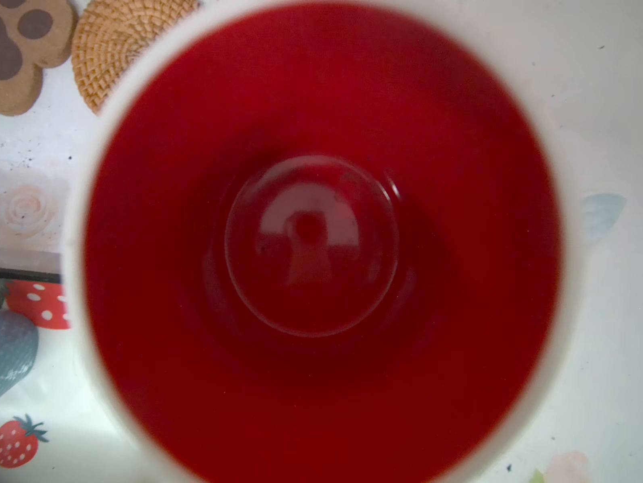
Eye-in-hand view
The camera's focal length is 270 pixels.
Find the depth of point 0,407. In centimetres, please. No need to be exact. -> 18 cm
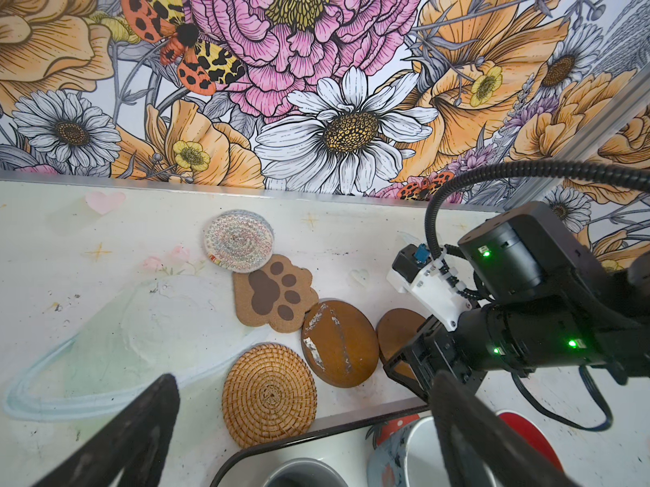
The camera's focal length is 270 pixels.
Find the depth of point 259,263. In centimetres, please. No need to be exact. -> 41 cm
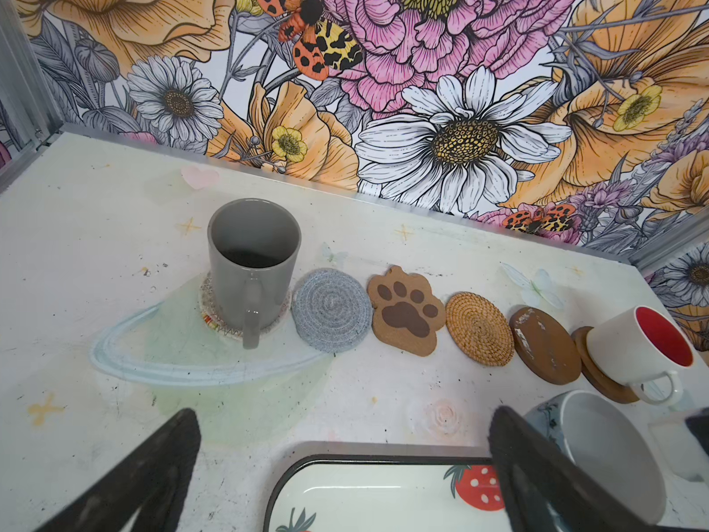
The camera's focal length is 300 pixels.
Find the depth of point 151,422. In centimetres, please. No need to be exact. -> 27 cm
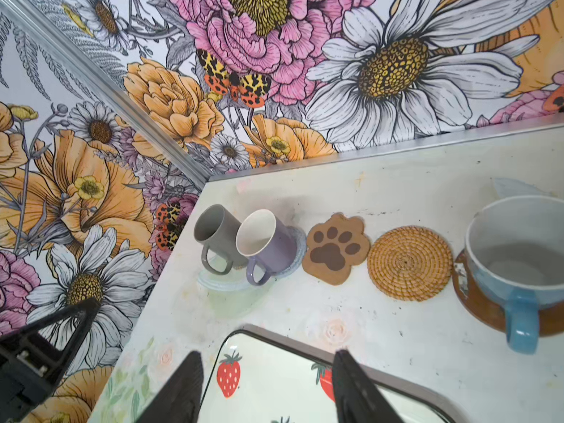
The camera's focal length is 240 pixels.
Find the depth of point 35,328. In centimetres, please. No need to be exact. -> 21 cm
